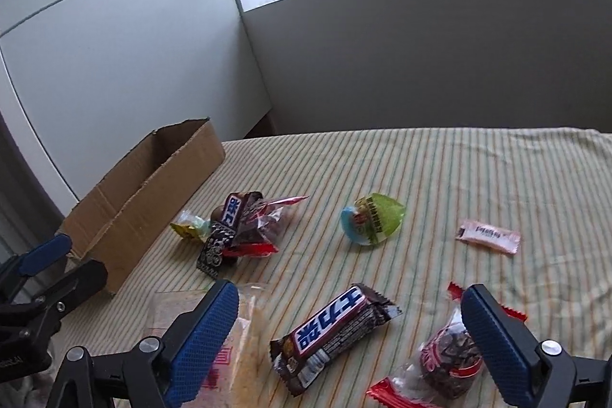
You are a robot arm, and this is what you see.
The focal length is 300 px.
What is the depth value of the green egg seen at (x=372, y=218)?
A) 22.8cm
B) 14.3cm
A)
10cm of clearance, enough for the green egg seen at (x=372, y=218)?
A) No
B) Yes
B)
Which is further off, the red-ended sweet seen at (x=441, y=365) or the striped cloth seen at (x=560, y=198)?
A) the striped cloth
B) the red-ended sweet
A)
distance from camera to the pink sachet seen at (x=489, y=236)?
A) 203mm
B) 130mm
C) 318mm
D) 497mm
A)
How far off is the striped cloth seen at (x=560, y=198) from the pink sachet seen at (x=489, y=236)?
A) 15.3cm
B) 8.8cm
B)
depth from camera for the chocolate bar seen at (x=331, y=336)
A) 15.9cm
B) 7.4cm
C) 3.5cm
A)
